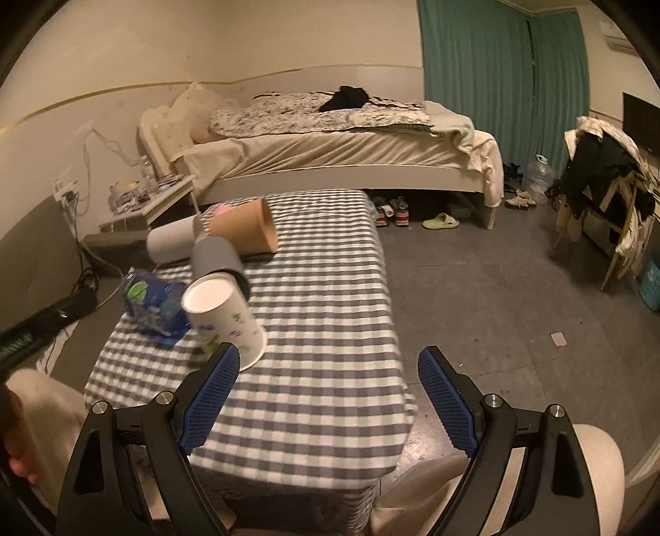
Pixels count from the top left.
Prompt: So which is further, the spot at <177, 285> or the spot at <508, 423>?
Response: It would be the spot at <177, 285>.

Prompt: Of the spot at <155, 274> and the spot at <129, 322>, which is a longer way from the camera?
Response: That would be the spot at <155, 274>.

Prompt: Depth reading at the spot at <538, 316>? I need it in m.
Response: Around 0.837 metres.

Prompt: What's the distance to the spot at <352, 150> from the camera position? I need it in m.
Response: Roughly 1.210 metres.

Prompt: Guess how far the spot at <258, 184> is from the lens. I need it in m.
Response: Looks like 1.311 metres.

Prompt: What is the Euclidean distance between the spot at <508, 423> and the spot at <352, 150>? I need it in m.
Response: Looks like 1.356 metres.

